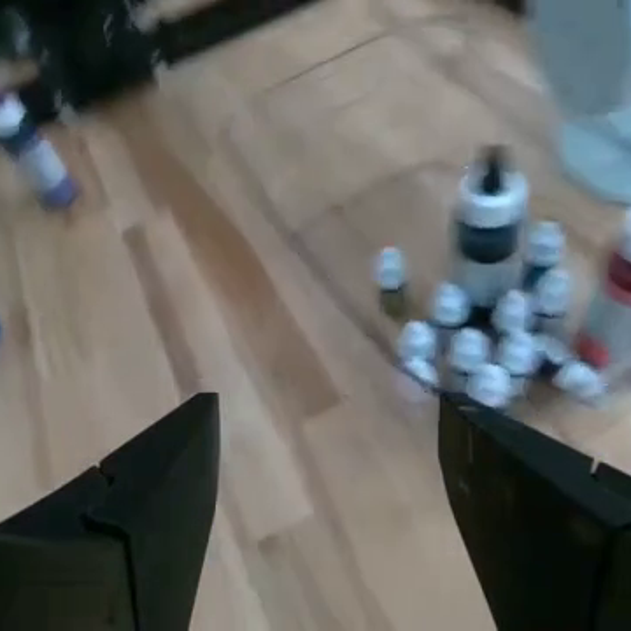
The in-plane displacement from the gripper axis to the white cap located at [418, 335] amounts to 2.3 inches right and 2.2 inches down.
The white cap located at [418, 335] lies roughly 7.7 inches from the fingertips.
